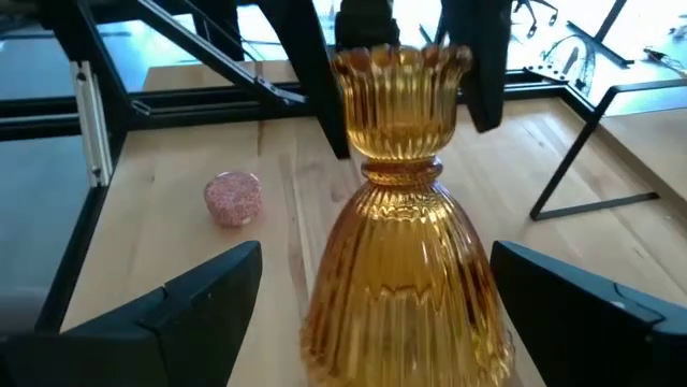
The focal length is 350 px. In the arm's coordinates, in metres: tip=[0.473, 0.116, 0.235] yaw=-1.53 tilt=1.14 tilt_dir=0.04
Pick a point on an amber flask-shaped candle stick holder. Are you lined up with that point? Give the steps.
Amber flask-shaped candle stick holder: pixel (404, 327)
Where the gripper would land if lowered straight down: (384, 252)
Gap right in the image: about 0.003 m
Gap up in the image: about -0.027 m
Image right, in the arm's axes = (cos(yaw), sin(yaw)) = (cos(-1.53), sin(-1.53)) = (0.041, -0.999)
Image up, in the arm's axes = (-sin(yaw), cos(yaw)) = (0.999, 0.041)
Move = gap right * image right + gap up * image up = 0.003 * (0.041, -0.999) + (-0.027) * (0.999, 0.041) = (-0.027, -0.004) m
Goal = tip + move = (0.473, 0.116) + (-0.027, -0.004) = (0.446, 0.112) m
Length of the move = sqrt((-0.027)^2 + (-0.004)^2) = 0.027 m
Lined up (within 0.02 m)? 0.027 >= 0.02, so no
